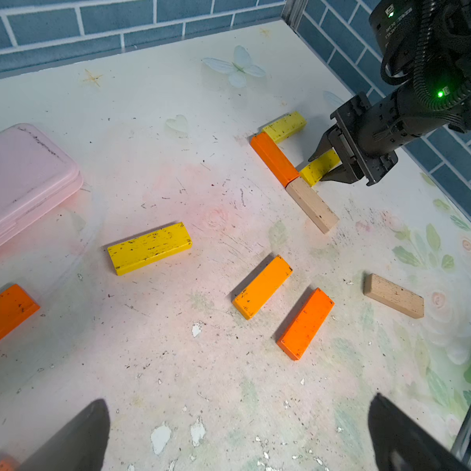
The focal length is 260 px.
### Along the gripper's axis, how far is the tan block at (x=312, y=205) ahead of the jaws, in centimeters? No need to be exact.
Looks like 31 centimeters.

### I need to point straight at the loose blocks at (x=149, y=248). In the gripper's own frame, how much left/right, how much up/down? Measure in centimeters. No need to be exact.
Move the gripper 10 centimeters to the left and 4 centimeters down.

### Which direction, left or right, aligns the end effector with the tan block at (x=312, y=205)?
Right!

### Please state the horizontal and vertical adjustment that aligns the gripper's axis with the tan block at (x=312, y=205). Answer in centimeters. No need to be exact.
The sideways and vertical offset from the gripper's axis to the tan block at (x=312, y=205) is 11 centimeters to the right and 3 centimeters down.

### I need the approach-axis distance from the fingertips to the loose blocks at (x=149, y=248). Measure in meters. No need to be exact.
Still 0.21 meters.

